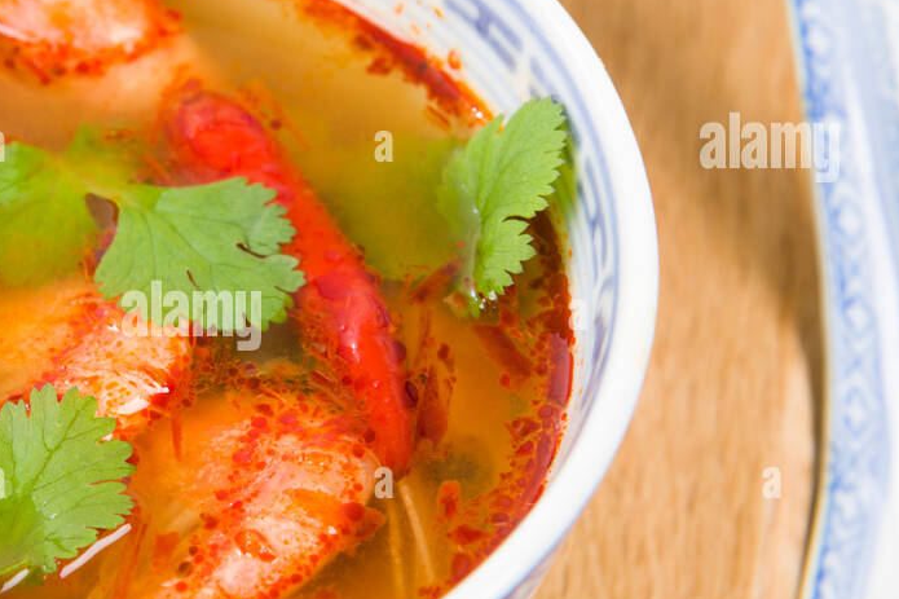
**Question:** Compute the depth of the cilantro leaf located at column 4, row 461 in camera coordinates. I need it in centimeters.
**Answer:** About 24.7 cm.

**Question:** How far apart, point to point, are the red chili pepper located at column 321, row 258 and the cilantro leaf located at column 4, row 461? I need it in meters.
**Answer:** About 0.045 m.

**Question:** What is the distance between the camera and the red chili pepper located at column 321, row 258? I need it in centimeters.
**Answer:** About 26.6 cm.

